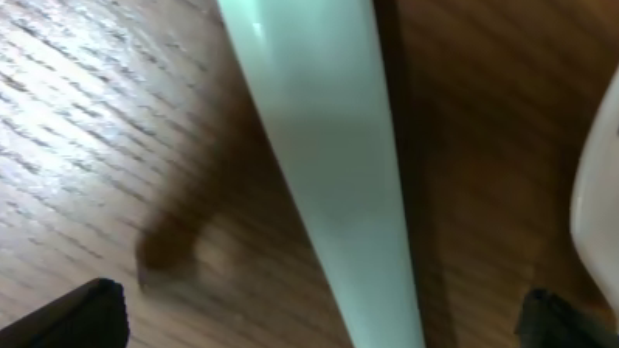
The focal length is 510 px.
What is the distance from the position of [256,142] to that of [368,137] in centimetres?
2.1

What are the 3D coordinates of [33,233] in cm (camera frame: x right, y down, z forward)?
(-5.5, 1.2, 10.2)

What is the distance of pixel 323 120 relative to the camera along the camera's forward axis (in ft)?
0.258

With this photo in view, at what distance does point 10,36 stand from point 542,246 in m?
0.102

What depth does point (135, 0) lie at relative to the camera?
0.080 meters

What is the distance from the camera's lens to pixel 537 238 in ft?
0.311

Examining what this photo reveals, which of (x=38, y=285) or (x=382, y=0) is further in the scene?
(x=38, y=285)

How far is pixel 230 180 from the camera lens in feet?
0.308

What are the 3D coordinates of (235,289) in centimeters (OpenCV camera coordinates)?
(-1.5, 2.3, 10.5)

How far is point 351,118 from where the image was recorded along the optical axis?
7.9cm

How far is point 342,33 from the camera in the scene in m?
0.073

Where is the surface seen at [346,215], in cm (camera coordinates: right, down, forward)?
(0.6, 0.7, 8.6)

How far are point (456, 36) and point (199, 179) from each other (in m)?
0.052

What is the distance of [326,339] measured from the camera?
0.358 ft

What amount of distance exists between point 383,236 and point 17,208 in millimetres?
71

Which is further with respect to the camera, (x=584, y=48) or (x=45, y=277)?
(x=45, y=277)

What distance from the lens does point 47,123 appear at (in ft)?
0.299

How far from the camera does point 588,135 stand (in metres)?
0.085

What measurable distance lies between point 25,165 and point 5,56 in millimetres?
21

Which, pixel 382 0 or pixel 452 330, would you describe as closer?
pixel 382 0

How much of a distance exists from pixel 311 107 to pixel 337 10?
0.050 ft
